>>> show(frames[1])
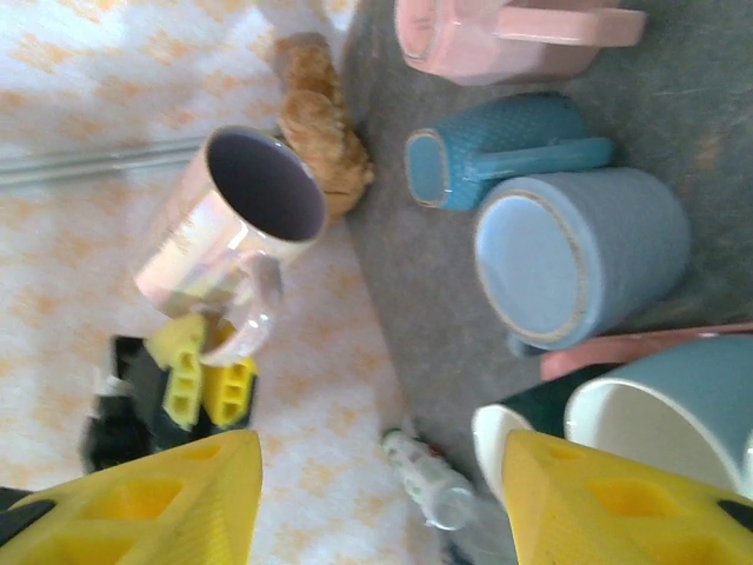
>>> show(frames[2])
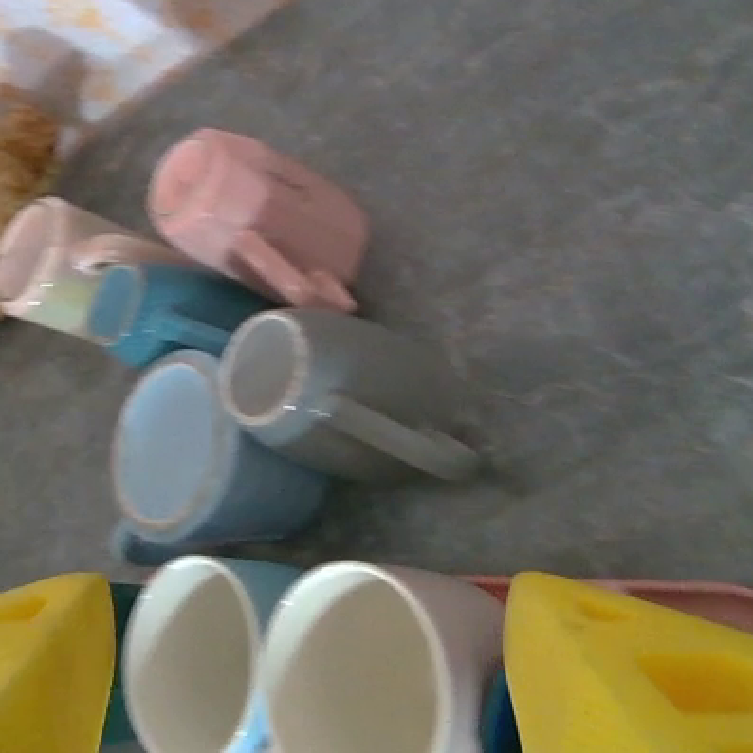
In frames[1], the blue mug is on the right.
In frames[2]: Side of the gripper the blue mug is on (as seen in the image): left
